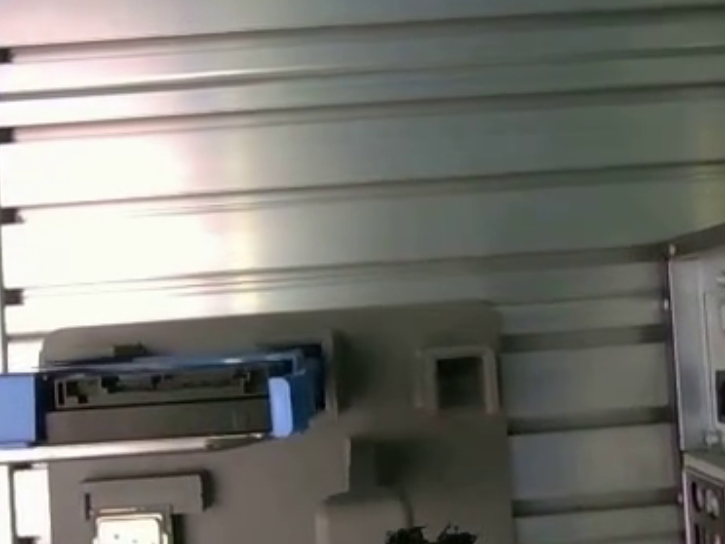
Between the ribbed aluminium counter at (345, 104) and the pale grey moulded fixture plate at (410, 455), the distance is 172 millimeters.
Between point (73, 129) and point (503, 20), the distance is 219 millimeters.
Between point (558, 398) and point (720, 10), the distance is 211 millimeters.
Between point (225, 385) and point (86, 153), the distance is 207 millimeters.
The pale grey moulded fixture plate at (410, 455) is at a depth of 363 millimeters.
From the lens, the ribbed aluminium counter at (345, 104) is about 381 millimeters away.
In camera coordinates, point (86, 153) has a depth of 379 millimeters.
